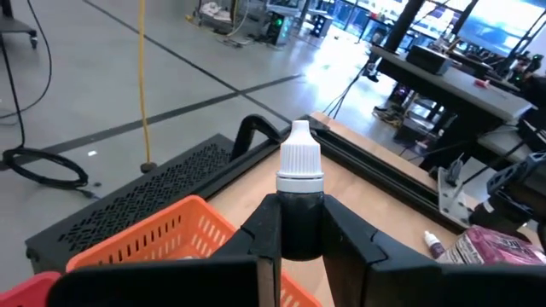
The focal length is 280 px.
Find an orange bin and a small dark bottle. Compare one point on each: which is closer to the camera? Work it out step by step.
Orange bin: pixel (186, 230), depth ≈ 26.4 cm
Small dark bottle: pixel (300, 183), depth ≈ 9.4 cm
Compare the depths: 9.4 < 26.4
Answer: small dark bottle
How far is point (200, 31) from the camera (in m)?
3.676
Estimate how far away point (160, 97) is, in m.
2.068
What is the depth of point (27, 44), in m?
2.011
